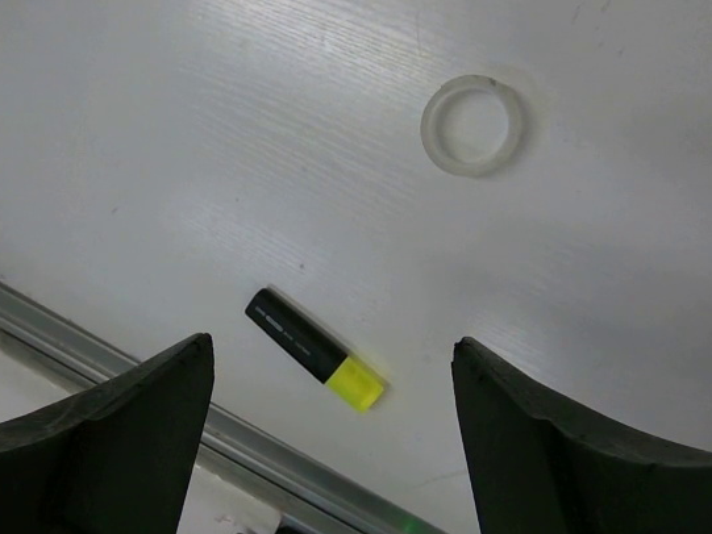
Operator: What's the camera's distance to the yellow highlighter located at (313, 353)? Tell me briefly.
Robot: Close to 33.6 centimetres.
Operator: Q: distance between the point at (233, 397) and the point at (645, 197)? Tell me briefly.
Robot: Close to 30.1 centimetres.
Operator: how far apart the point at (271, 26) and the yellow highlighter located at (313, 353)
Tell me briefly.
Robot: It comes to 19.9 centimetres.
